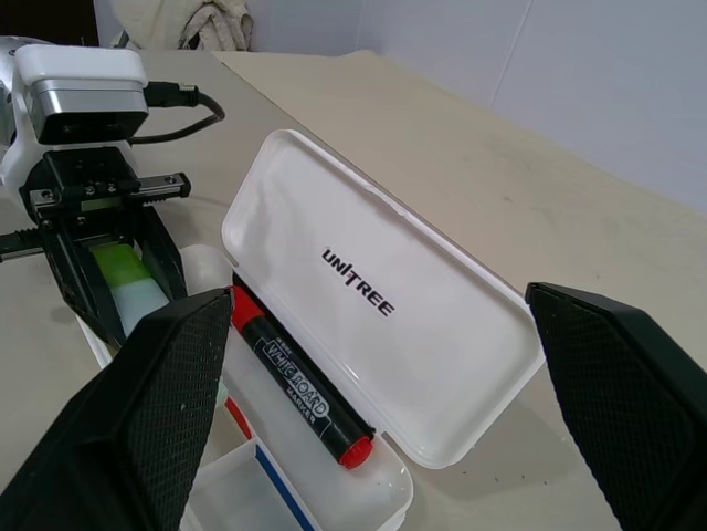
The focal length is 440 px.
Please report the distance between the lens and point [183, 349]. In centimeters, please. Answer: 7.4
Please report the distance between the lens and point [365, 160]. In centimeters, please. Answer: 49.3
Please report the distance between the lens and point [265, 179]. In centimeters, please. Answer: 28.3
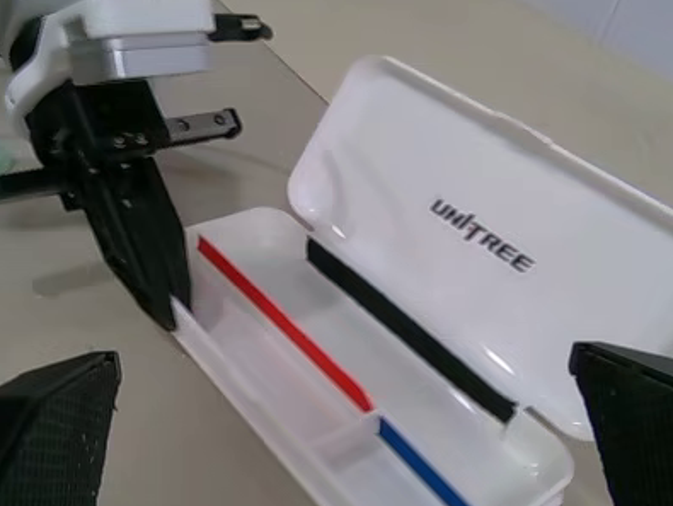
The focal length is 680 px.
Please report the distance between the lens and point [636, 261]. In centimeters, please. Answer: 25.7
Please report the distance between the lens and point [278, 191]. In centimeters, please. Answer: 39.6
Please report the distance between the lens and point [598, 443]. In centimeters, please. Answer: 9.6
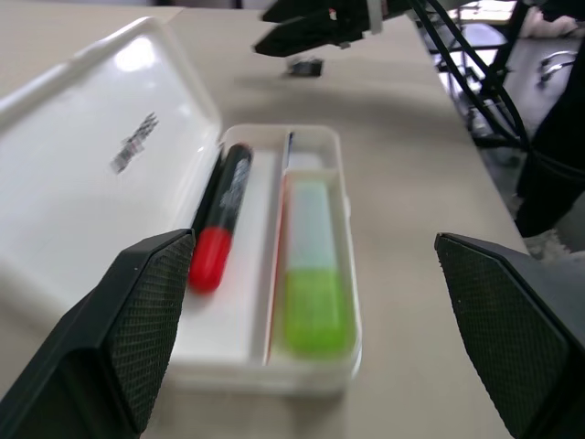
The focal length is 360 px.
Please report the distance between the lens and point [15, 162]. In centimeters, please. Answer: 12.0
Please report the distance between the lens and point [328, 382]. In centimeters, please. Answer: 15.2
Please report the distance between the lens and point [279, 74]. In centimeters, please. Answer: 40.8
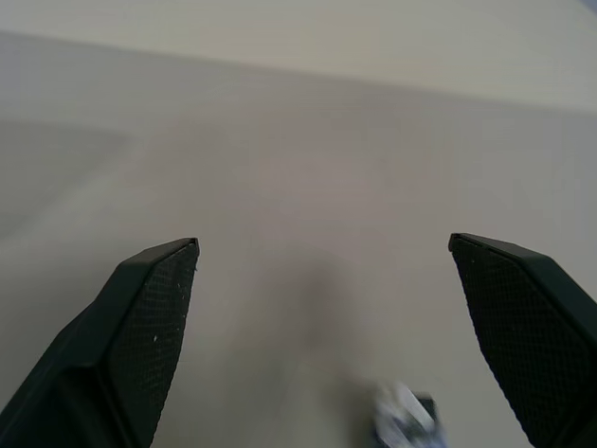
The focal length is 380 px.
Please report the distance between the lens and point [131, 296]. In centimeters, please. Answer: 6.4
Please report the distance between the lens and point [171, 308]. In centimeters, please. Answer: 8.1
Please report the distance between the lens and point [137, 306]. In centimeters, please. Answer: 6.4
